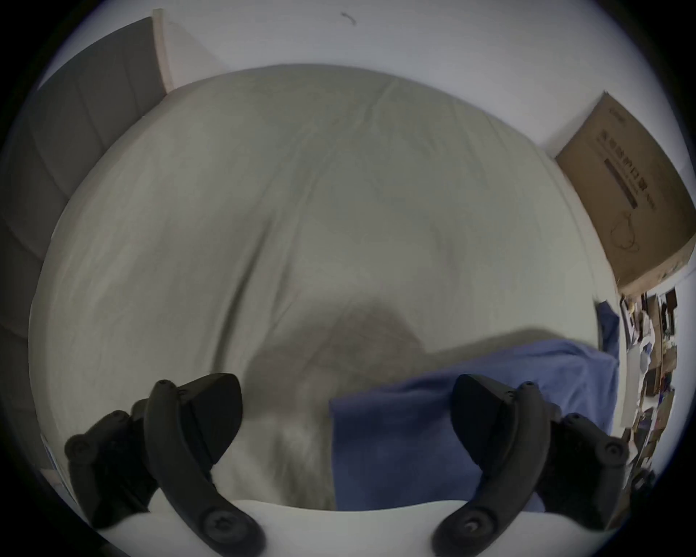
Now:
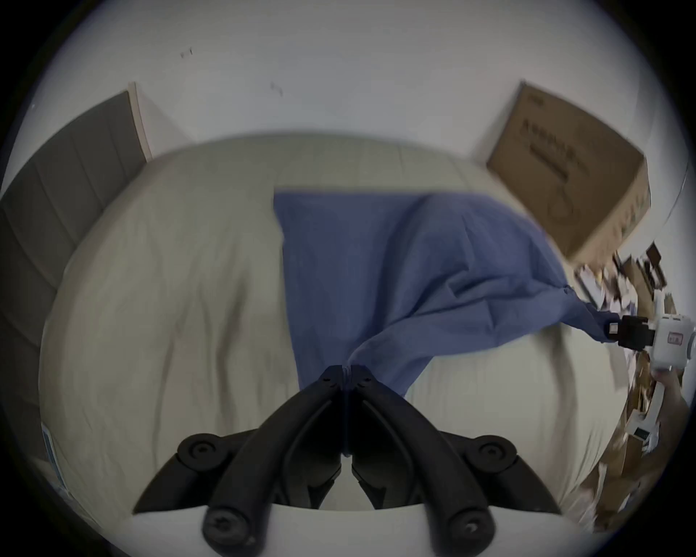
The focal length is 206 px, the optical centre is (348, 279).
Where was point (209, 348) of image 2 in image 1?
[321, 449]
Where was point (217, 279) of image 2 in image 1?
[312, 297]
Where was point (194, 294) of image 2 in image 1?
[260, 329]
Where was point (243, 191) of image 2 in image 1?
[324, 125]
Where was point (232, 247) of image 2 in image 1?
[332, 223]
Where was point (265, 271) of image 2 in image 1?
[414, 287]
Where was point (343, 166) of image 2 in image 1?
[451, 125]
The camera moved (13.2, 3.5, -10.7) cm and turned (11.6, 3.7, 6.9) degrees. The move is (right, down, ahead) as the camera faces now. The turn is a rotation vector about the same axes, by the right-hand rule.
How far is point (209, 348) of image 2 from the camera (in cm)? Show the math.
In image 1: (321, 449)
Lens distortion: too large to triangulate
Estimated depth ~ 16.9 cm
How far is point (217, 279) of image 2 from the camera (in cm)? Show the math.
In image 1: (312, 297)
Lens distortion: too large to triangulate
Estimated depth ~ 21.4 cm
